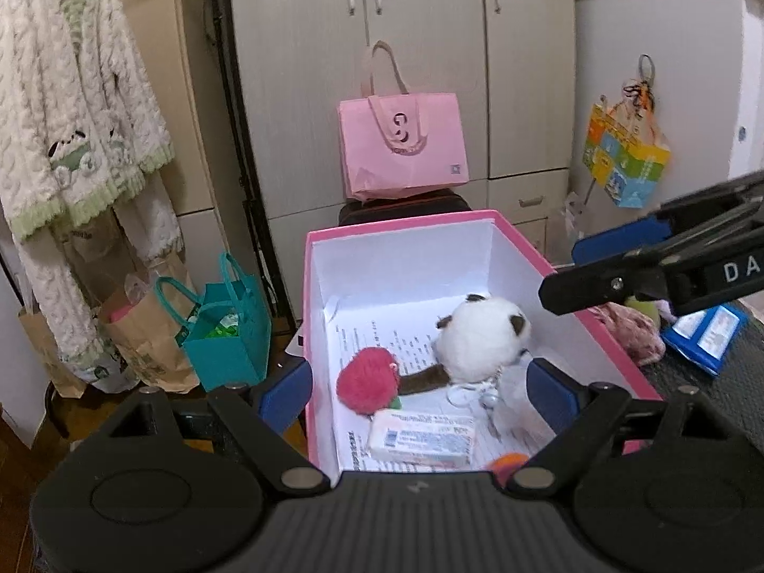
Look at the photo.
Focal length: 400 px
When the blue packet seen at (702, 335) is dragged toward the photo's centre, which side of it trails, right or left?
right
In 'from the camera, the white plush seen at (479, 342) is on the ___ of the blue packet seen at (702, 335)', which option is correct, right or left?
left
